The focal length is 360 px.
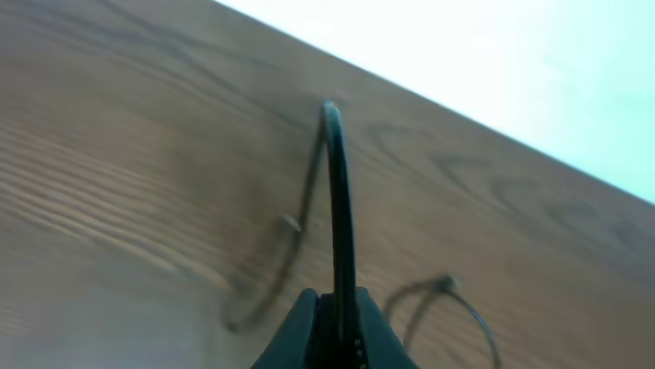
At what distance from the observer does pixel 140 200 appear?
363mm

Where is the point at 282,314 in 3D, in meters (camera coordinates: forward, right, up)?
(0.363, -0.046, -0.132)

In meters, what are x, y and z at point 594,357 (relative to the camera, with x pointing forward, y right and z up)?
(0.463, 0.357, -0.232)

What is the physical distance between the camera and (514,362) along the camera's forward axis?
423 millimetres

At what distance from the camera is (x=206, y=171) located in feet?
1.299

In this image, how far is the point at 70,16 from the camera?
1.369 ft

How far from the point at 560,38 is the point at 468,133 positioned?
0.180 m

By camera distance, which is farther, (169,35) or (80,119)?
(169,35)

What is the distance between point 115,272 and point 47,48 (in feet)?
0.865

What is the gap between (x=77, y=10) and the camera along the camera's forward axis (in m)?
0.423

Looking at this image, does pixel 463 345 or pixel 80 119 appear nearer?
pixel 80 119

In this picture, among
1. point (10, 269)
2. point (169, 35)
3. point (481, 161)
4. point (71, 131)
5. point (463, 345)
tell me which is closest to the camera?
point (10, 269)

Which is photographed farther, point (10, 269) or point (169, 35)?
point (169, 35)

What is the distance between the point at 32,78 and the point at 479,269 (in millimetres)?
560

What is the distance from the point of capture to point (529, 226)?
0.514 metres

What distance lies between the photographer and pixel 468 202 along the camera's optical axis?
0.494m

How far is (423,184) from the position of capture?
1.580ft

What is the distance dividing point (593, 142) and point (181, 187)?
0.575 metres

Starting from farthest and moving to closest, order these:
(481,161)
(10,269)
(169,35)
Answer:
(481,161), (169,35), (10,269)

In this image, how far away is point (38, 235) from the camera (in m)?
0.325

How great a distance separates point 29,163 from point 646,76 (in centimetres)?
67.7

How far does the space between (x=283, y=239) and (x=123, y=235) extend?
0.156 meters

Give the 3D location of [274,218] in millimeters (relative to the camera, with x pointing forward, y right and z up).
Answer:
(399, -59, -38)
